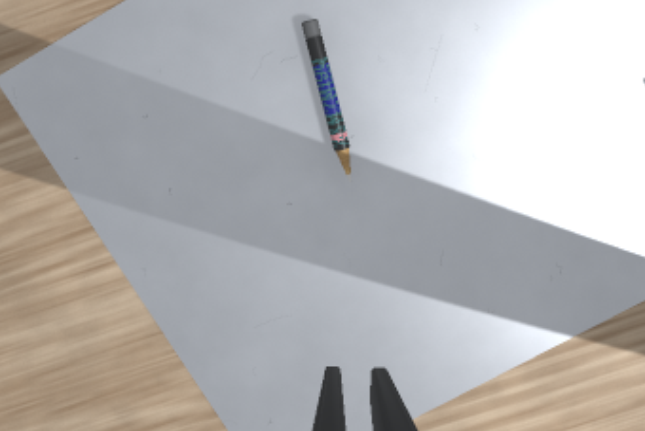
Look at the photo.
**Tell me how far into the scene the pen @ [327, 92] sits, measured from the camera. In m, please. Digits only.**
0.399

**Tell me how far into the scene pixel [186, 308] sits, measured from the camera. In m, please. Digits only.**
0.435

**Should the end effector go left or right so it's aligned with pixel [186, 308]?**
left

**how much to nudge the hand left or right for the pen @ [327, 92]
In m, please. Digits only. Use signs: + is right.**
-0.002

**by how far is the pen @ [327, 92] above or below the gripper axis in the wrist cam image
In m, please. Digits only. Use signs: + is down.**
-0.024

